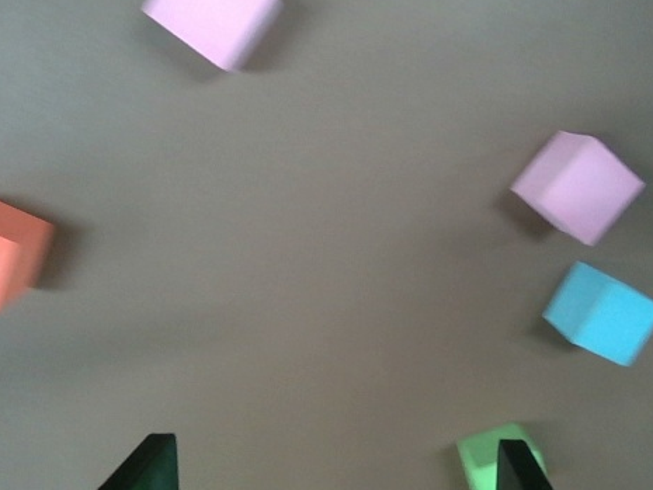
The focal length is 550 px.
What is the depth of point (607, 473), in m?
0.576
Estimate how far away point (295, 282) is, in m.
0.478
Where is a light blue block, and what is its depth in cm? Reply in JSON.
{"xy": [597, 310], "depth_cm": 45.0}
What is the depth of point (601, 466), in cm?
57.2
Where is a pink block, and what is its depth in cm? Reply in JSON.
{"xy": [207, 0], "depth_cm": 34.9}
